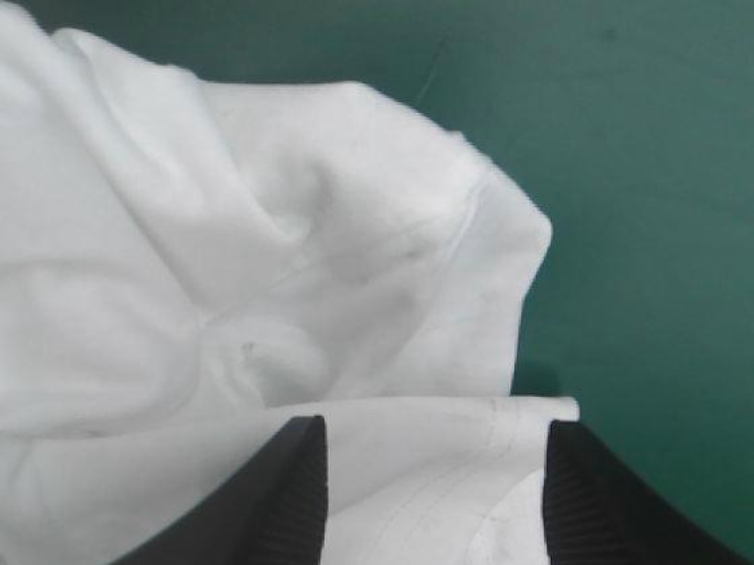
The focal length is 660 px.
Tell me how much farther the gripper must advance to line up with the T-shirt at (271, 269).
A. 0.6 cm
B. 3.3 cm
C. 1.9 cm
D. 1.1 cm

B.

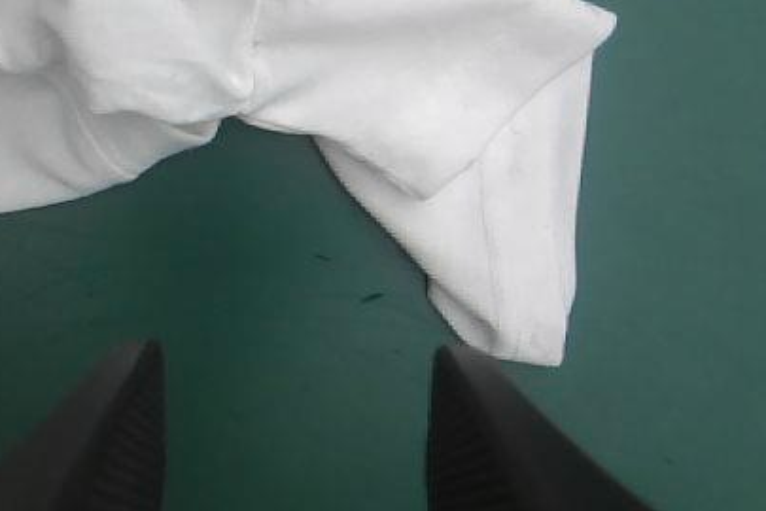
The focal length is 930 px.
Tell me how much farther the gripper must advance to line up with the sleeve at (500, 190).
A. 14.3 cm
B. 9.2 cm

A.

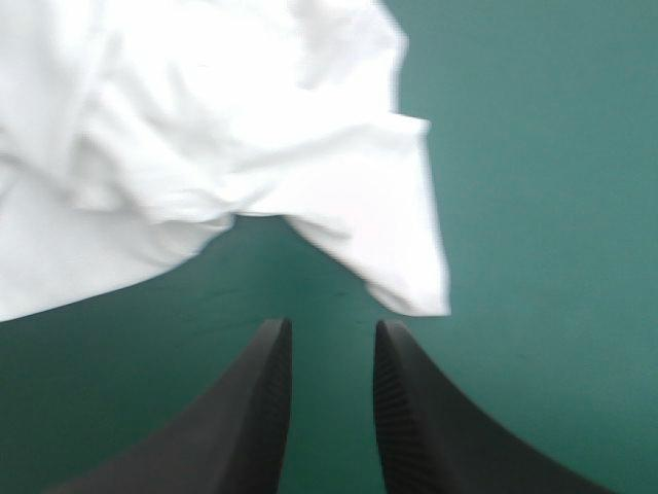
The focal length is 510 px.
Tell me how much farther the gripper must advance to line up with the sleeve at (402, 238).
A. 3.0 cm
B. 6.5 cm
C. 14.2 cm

C.

